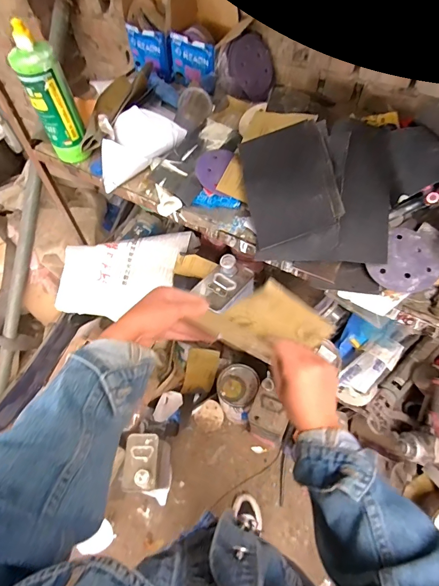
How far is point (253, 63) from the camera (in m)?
0.857
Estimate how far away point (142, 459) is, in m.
1.188
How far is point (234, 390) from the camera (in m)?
1.323
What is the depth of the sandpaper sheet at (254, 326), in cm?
53.1
